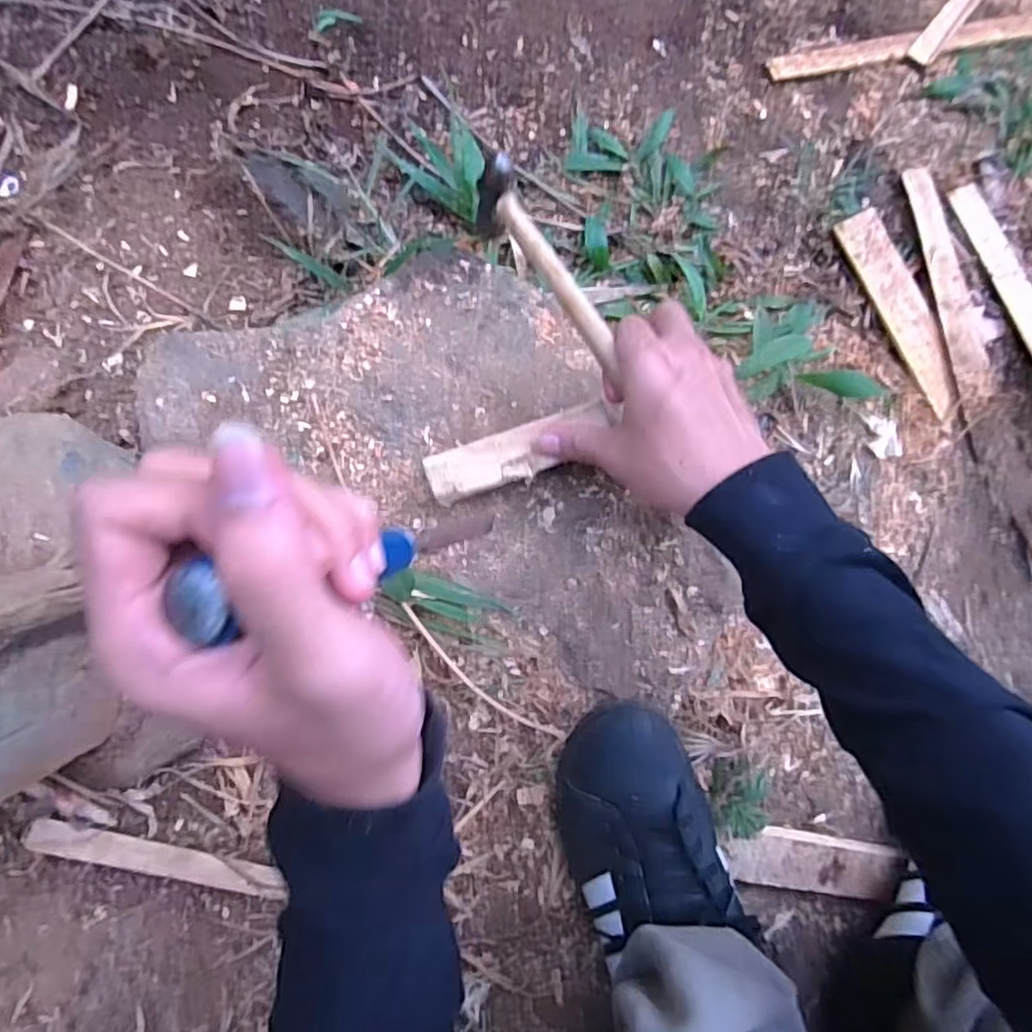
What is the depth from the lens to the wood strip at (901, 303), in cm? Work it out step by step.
Edge pixels: (848, 217), (956, 415)
Real span parallel to the image plane: about 22.7 cm
Span in the image = sqrt((956 - 848)^2 + (415 - 217)^2) = 226 px
Focal length: about 670 px
Depth = focal length * real span / span in the image = 670 * 22.7 / 226 = 67.3 cm
